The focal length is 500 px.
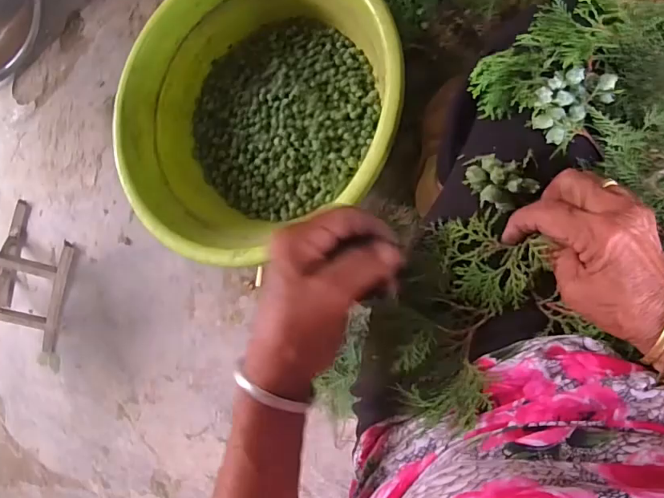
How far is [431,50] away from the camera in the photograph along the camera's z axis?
0.751 m

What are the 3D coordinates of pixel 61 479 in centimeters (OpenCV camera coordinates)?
(-78.0, 58.7, 108.8)

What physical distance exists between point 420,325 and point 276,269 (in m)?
0.097

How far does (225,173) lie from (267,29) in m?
0.254

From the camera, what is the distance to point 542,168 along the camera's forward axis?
31.1 cm

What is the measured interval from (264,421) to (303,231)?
11.9 cm

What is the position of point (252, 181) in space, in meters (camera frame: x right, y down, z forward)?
(-0.134, -0.110, 0.809)

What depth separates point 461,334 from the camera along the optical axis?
1.040 feet

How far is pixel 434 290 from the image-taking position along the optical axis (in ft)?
1.092

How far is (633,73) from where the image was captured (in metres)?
0.292

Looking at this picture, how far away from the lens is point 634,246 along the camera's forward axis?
244 millimetres

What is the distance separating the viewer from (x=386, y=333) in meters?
0.313

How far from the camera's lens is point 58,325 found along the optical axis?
3.358 ft

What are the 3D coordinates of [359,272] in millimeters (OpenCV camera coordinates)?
(17, 14, 301)

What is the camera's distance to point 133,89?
0.722 metres
